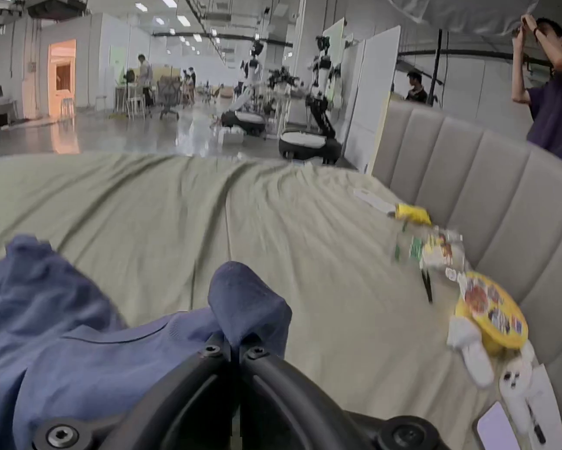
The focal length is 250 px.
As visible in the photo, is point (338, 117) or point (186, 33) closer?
point (338, 117)

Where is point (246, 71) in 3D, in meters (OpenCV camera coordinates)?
(-0.449, -2.375, 3.333)

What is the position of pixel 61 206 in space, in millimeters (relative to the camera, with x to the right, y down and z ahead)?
(-489, -47, 401)

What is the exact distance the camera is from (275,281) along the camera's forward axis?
0.37m

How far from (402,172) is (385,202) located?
0.16m

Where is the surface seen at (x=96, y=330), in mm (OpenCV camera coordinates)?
(-184, 110, 187)

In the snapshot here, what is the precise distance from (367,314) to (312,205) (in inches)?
13.84

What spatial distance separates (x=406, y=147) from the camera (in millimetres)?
804

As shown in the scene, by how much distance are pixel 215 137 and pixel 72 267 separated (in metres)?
3.59

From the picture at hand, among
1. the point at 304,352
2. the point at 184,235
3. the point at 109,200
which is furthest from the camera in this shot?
the point at 109,200

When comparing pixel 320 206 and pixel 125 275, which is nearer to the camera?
pixel 125 275

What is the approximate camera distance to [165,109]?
173.78 inches

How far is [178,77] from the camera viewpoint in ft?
13.33

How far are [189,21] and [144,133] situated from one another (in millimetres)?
4628

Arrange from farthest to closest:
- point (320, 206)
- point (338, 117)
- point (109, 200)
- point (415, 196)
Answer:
point (338, 117), point (415, 196), point (320, 206), point (109, 200)

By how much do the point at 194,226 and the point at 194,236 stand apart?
32 millimetres

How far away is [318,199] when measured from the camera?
687 millimetres

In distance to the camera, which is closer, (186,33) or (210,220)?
(210,220)

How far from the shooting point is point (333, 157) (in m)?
2.70

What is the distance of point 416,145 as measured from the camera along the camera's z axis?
0.76 m

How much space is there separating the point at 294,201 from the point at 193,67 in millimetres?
6890

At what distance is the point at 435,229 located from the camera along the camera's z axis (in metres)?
0.65

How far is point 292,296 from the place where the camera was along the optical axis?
35.0 centimetres
